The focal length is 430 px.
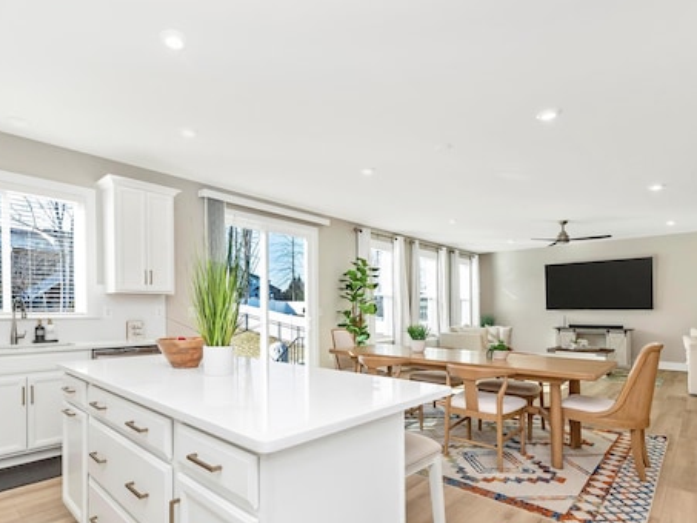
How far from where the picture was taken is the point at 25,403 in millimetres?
2753

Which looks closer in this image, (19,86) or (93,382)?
(93,382)

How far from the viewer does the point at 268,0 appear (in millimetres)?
1999

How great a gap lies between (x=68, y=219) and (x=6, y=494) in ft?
7.60

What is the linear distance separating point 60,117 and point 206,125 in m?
1.05

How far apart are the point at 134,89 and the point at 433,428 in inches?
146

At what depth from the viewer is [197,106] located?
295 cm

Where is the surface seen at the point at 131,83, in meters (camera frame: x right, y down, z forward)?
(-1.35, -1.09, 2.62)

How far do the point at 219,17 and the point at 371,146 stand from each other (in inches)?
75.5

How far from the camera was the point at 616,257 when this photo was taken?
365 inches

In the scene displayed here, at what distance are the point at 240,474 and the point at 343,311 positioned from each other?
5.55 m

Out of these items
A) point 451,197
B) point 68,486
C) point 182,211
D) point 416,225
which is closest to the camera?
point 68,486

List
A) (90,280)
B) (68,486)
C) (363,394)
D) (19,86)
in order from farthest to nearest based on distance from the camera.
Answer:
(90,280) → (19,86) → (68,486) → (363,394)

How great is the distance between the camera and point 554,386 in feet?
10.5

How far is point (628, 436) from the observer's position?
160 inches

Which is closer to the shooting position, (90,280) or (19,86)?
(19,86)

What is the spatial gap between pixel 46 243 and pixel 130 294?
2.67 feet

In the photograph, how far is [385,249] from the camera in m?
7.84

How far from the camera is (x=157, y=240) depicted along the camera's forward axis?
3.91m

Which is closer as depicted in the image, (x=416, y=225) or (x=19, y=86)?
(x=19, y=86)

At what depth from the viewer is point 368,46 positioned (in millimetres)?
2393

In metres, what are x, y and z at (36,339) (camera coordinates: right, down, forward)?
(-2.53, 0.63, 3.15)

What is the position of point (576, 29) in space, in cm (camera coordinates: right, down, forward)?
(108, -110, 236)
